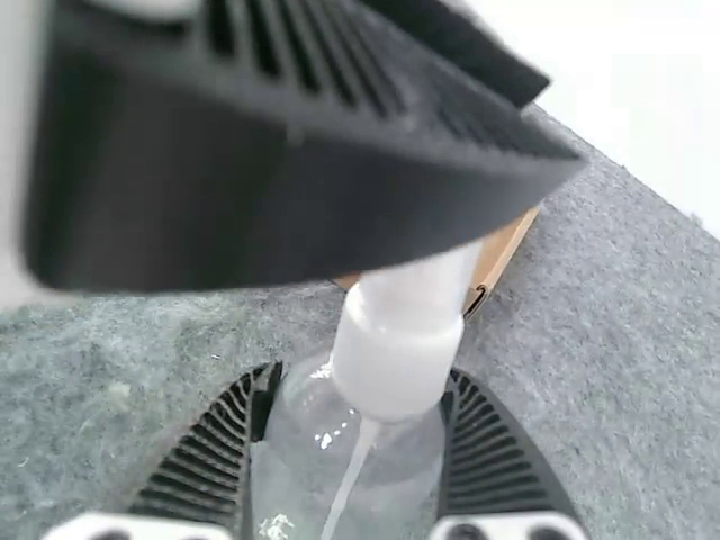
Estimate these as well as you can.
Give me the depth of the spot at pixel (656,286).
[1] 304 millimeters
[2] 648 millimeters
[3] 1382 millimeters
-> [1]
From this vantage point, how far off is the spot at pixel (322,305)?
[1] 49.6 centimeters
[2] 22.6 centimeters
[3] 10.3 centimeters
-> [2]
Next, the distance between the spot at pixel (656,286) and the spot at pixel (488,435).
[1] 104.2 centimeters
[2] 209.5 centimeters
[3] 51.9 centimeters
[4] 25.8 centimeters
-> [4]
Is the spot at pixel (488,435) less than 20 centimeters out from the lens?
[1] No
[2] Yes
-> [2]
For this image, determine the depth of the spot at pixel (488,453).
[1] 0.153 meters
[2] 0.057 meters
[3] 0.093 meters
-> [3]
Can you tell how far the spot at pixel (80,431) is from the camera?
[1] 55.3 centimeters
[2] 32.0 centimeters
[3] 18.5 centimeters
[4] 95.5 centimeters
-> [3]
